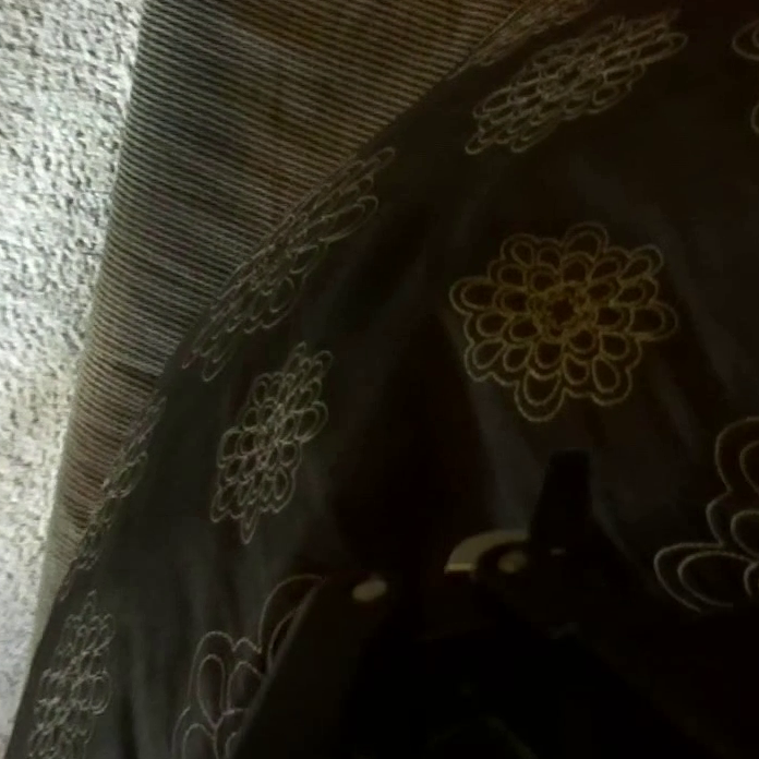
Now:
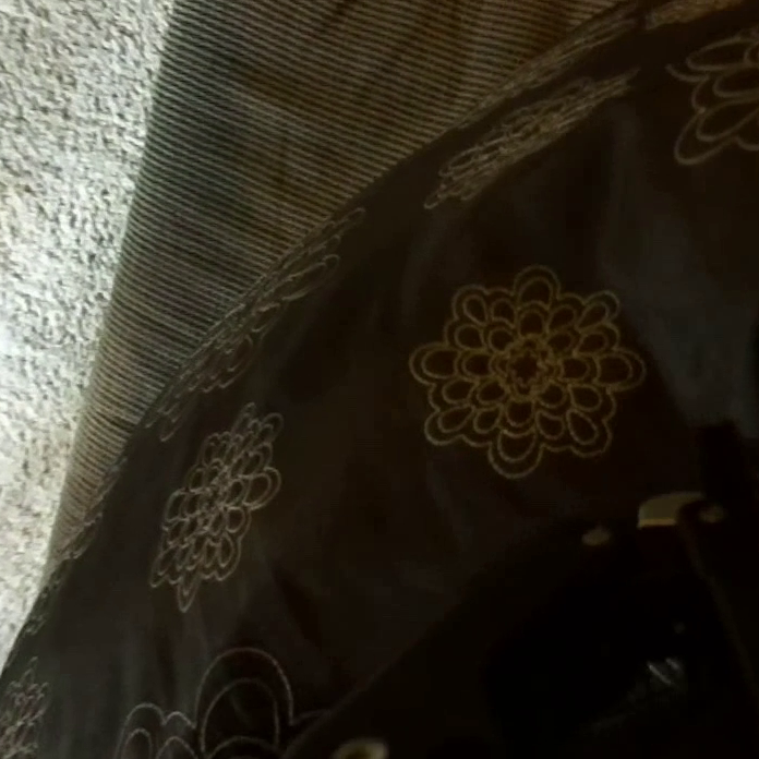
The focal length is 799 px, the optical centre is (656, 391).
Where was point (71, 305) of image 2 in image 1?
[51, 252]
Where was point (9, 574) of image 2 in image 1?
[3, 524]
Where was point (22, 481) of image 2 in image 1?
[10, 431]
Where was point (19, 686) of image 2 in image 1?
[78, 619]
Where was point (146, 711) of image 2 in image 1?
[216, 639]
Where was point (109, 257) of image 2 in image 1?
[88, 202]
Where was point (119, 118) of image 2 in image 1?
[90, 55]
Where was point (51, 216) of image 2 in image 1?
[25, 159]
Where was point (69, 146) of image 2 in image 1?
[39, 85]
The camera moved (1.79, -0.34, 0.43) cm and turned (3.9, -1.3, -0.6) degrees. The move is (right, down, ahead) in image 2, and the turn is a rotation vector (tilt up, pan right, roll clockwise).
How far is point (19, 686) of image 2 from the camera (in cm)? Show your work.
Same point in image 1: (78, 619)
Lens distortion: small
Corrected for the turn = (78, 619) rotated by (-3.9, 1.3, 0.6) degrees = (90, 669)
Disparity in x = 90 - 19 = 71 px
Pixels from centre = 90 - 656 = -566 px
Depth = (focal length * move right - pixels from centre * move ahead) / disparity = (799 * 1.79 - (-566) * 0.43) / 71 = (1430.21 - (-243.38)) / 71 = 1673.59 / 71 = 23.6 cm
